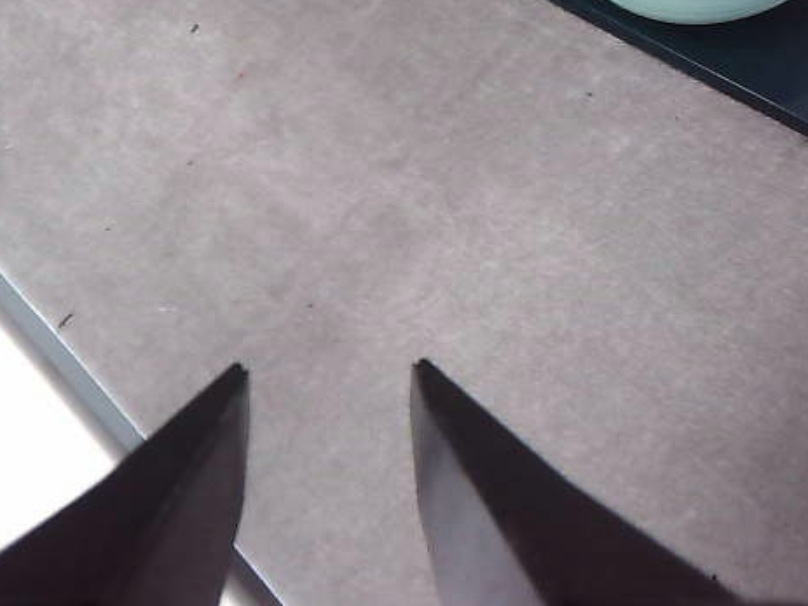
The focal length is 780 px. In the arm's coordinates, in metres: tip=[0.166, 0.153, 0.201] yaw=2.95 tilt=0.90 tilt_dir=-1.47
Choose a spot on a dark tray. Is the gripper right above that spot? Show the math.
Dark tray: at (794, 61)
Going straight down, the gripper lands at: (497, 509)
Offset right in the image ~ 0.126 m
Offset up in the image ~ 0.157 m
Image right, in the arm's axes = (cos(yaw), sin(yaw)) = (cos(2.95), sin(2.95)) = (-0.982, 0.190)
Image up, in the arm's axes = (-sin(yaw), cos(yaw)) = (-0.190, -0.982)
Move = offset right * image right + offset up * image up = 0.126 * (-0.982, 0.190) + 0.157 * (-0.190, -0.982) = (-0.154, -0.130) m
Target = tip + move = (0.166, 0.153) + (-0.154, -0.130) = (0.012, 0.023) m
Length of the move = sqrt((-0.154)**2 + (-0.130)**2) = 0.202 m
Lined up (within 0.02 m)? 0.202 >= 0.02, so no
